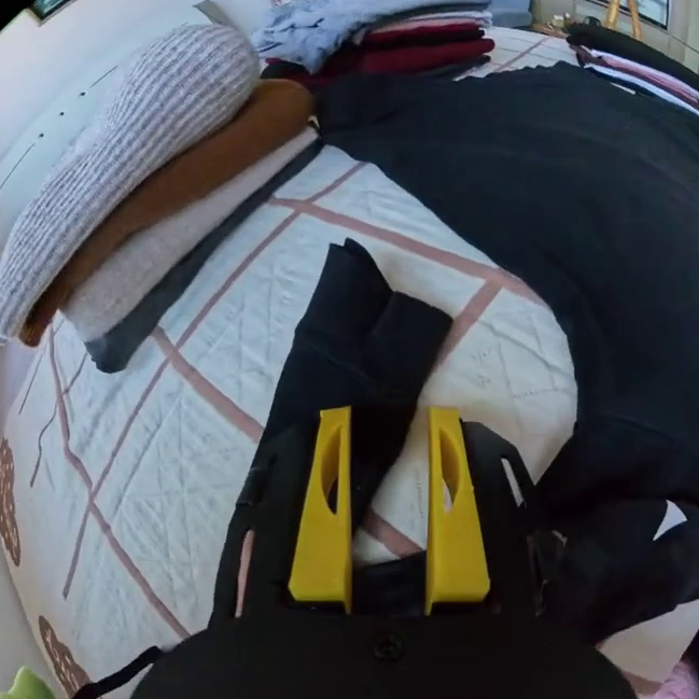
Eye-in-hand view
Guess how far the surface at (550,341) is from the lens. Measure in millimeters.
170 mm
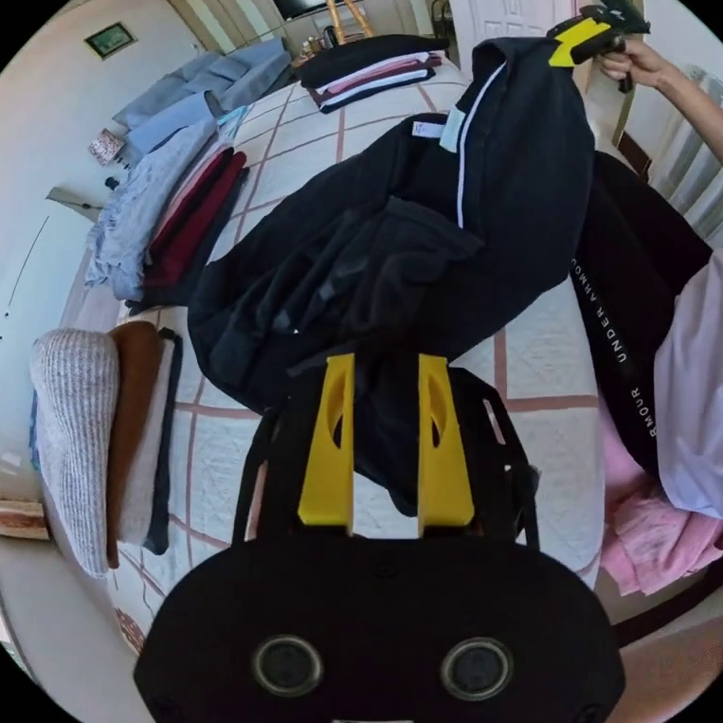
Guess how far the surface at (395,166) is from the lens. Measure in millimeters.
284 mm
